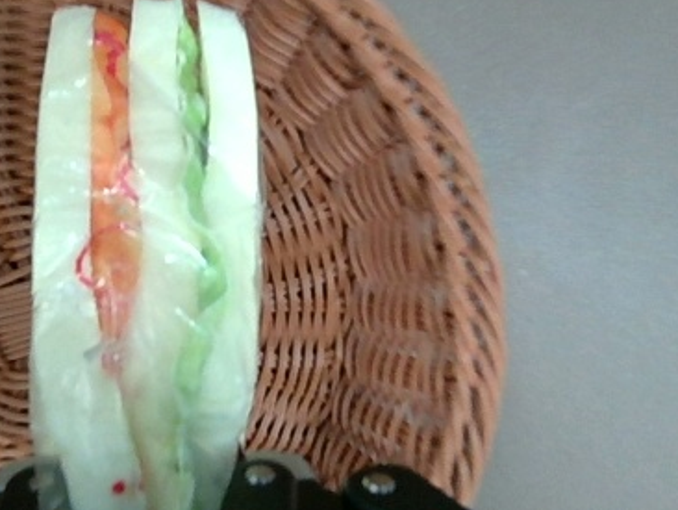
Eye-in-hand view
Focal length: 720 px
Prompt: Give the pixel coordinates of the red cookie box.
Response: Not visible.

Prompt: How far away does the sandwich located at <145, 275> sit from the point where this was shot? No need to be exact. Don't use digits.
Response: Twelve centimetres.

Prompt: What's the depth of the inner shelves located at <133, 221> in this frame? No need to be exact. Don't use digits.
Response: Inner shelves not found.

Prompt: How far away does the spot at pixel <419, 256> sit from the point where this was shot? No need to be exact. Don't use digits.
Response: Twenty-three centimetres.

